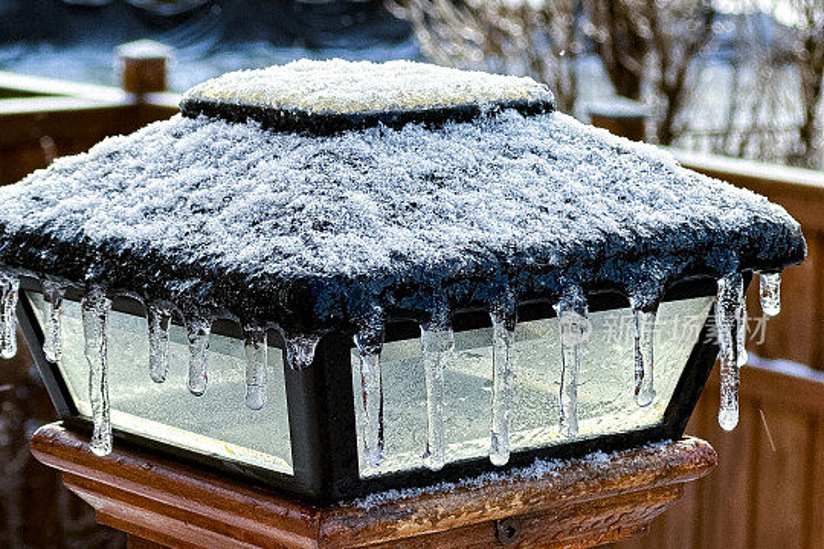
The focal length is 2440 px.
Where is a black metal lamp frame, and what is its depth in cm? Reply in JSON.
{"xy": [336, 401], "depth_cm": 60.9}
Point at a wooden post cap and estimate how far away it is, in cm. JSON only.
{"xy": [376, 520], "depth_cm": 61.8}
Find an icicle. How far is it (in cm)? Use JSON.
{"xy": [98, 366], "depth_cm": 66.1}
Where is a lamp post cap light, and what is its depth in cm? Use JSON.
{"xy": [368, 238], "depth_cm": 59.9}
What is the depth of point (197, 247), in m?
0.61
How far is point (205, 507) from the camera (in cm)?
64.8
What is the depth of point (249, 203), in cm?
62.1
